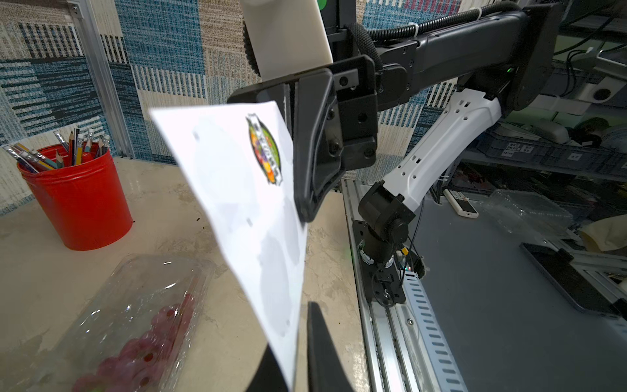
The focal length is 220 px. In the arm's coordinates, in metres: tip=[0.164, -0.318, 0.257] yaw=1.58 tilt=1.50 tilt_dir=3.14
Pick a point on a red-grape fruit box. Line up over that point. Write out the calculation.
Red-grape fruit box: at (136, 326)
Where the gripper would land: (303, 314)
Error right in the image ≈ -0.215 m
Error up in the image ≈ 0.119 m (measured parallel to the ground, though from here the point appears below the landing spot)
Image right, in the arm's axes = (cos(yaw), sin(yaw)) = (cos(1.58), sin(1.58)) = (-0.009, 1.000)
Image up, in the arm's axes = (-sin(yaw), cos(yaw)) = (-1.000, -0.009)
Move = error right × image right + error up × image up = -0.215 × (-0.009, 1.000) + 0.119 × (-1.000, -0.009) = (-0.117, -0.216) m
Goal = tip + move = (0.164, -0.318) + (-0.117, -0.216) = (0.047, -0.534) m
Length of the move = √((-0.117)² + (-0.216)²) = 0.246 m
Lined up before moving (within 0.02 m)? 0.246 ≥ 0.02, so no
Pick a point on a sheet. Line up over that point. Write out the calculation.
Sheet: at (237, 190)
Where the gripper would land: (303, 314)
Error right in the image ≈ -0.021 m
Error up in the image ≈ -0.011 m (measured parallel to the ground, though from here the point appears above the landing spot)
Image right, in the arm's axes = (cos(yaw), sin(yaw)) = (cos(1.58), sin(1.58)) = (-0.009, 1.000)
Image up, in the arm's axes = (-sin(yaw), cos(yaw)) = (-1.000, -0.009)
Move = error right × image right + error up × image up = -0.021 × (-0.009, 1.000) + (-0.011) × (-1.000, -0.009) = (0.011, -0.021) m
Goal = tip + move = (0.164, -0.318) + (0.011, -0.021) = (0.175, -0.339) m
Length of the move = √(0.011² + (-0.021)²) = 0.024 m
Lined up before moving (within 0.02 m)? 0.024 ≥ 0.02, so no
